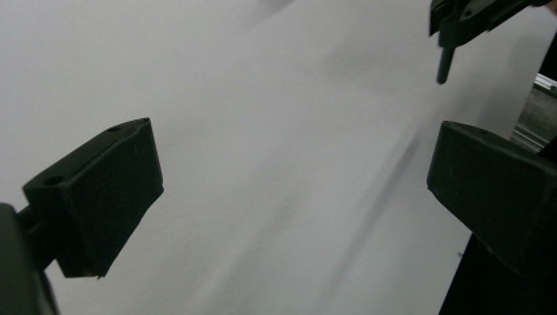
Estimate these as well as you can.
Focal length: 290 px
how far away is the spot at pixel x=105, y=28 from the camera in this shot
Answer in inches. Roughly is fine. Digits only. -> 11
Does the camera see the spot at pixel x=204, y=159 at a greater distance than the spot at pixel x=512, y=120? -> Nope
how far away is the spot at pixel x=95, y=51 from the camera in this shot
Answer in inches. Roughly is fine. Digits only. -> 10
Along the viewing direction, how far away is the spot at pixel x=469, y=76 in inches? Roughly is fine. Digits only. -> 11
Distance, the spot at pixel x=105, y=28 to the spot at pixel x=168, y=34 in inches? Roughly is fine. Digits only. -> 2
